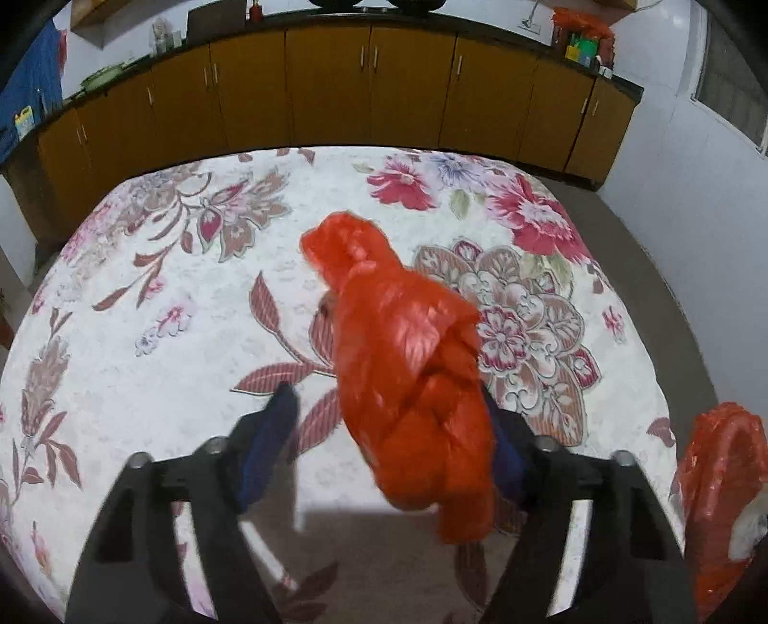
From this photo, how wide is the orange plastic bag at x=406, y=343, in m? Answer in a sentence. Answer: A gripper closing on the orange plastic bag at x=406, y=343 needs an opening of about 0.040 m.
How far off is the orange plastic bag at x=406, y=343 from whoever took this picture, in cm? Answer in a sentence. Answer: The camera sees the orange plastic bag at x=406, y=343 at a depth of 7.3 cm.
